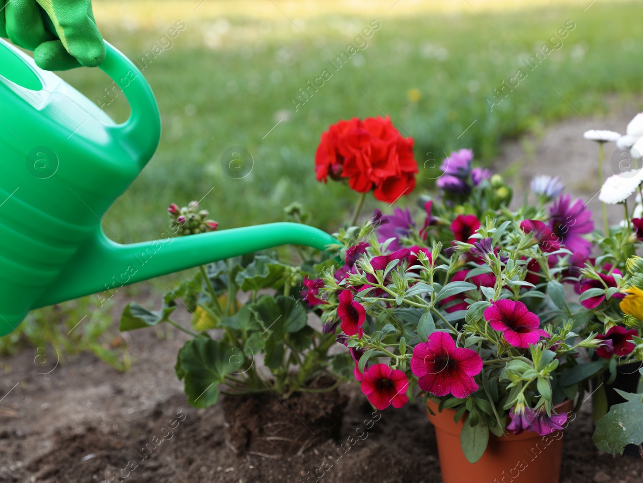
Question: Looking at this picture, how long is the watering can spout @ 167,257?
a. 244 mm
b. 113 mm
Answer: a.

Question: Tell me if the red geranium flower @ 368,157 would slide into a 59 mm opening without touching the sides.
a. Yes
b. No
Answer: b.

